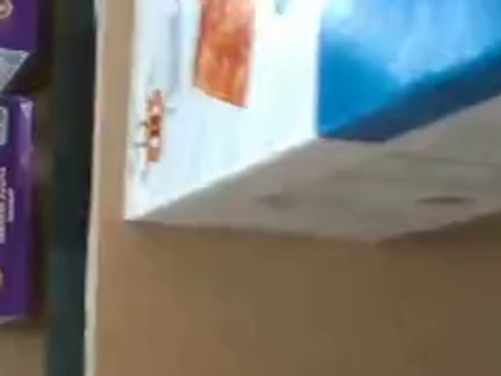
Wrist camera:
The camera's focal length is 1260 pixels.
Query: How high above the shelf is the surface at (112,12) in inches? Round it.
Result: 0
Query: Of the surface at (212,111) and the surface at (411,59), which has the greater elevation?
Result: surface at (411,59)
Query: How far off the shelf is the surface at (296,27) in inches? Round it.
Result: 5
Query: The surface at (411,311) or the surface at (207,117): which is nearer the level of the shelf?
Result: surface at (411,311)
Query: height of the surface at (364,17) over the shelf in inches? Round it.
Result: 6
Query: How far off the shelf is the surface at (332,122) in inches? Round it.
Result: 5
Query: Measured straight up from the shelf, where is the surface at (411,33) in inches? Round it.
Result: 7
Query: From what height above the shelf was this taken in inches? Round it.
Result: 13
